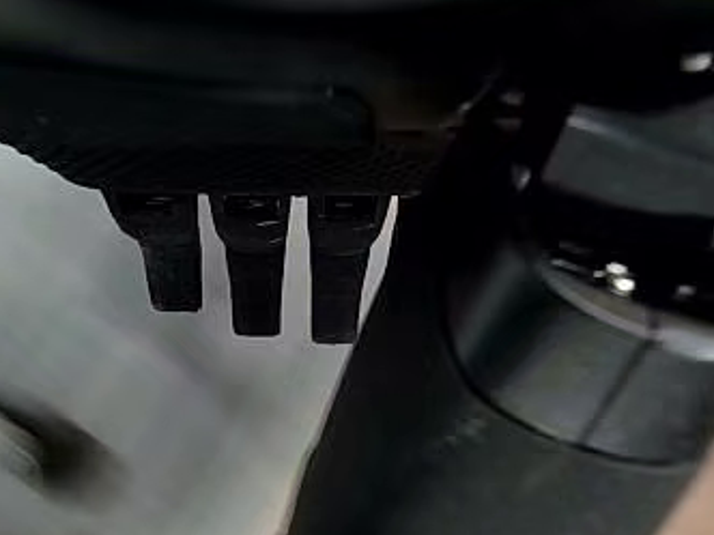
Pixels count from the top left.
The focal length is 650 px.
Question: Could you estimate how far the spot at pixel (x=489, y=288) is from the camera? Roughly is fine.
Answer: Somewhere near 0.06m.

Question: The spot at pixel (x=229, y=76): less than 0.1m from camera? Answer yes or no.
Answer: Yes.

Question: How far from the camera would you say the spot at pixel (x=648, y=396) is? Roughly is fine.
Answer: The depth is 0.07m.

